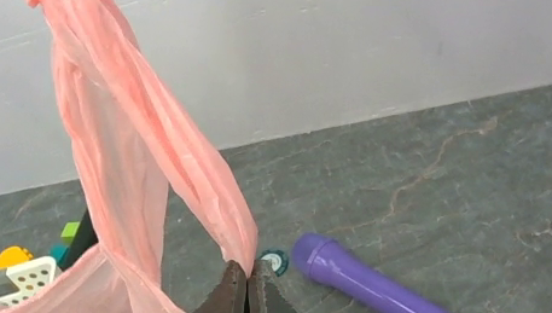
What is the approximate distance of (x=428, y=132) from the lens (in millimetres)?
670

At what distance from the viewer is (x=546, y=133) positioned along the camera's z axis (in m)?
0.62

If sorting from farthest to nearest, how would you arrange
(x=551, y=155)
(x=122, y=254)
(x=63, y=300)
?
1. (x=551, y=155)
2. (x=63, y=300)
3. (x=122, y=254)

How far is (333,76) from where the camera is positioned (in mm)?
679

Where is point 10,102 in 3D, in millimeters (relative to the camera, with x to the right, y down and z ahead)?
(-363, -74, 705)

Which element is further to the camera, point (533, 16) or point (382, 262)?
point (533, 16)

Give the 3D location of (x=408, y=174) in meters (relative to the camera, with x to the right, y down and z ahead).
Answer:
(0.157, 0.023, 0.628)

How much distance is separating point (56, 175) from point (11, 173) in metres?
0.07

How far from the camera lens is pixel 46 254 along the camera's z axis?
27.12 inches

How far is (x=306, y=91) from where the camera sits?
0.69m

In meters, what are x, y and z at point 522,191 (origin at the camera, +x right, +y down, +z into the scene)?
(0.264, 0.039, 0.569)

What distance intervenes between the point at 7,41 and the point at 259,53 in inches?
12.25

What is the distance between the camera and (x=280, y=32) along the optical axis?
64.0 cm

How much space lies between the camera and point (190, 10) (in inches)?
24.48

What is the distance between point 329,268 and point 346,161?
0.623ft

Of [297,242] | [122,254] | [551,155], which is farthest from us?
[551,155]

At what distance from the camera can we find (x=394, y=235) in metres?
0.57

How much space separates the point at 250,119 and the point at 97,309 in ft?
1.77

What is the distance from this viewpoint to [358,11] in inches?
24.48

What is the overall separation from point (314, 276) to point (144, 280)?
0.38 meters

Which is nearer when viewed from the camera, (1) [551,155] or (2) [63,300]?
(2) [63,300]

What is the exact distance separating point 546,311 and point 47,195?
0.68 m

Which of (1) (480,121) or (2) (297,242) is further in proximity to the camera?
(1) (480,121)
